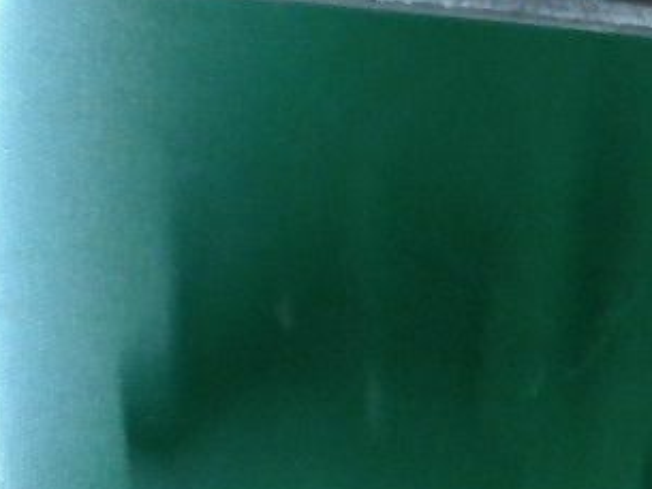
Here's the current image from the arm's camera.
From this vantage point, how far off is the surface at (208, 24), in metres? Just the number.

0.148

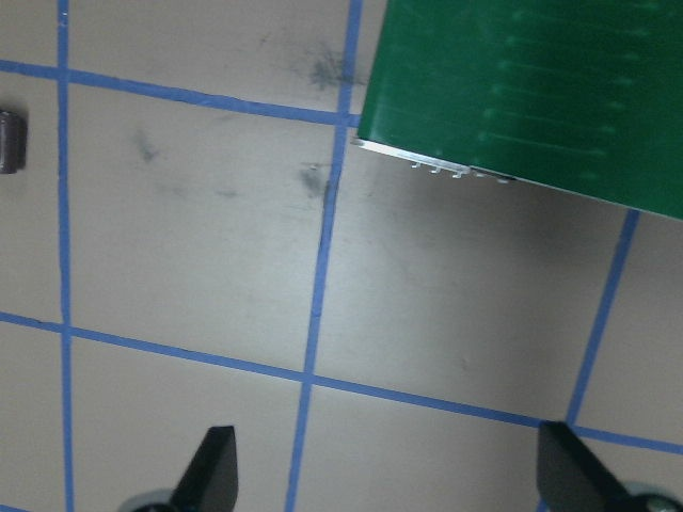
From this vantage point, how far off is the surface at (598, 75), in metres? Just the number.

0.316

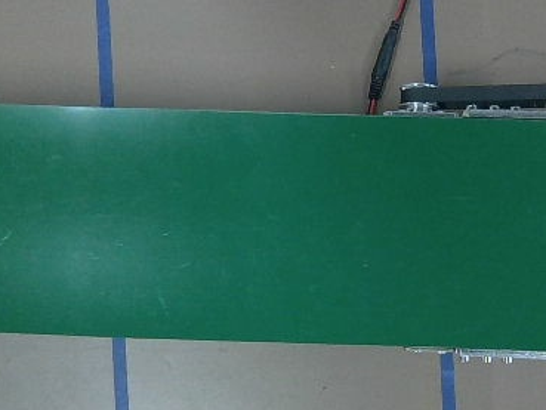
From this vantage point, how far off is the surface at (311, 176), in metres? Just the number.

0.451

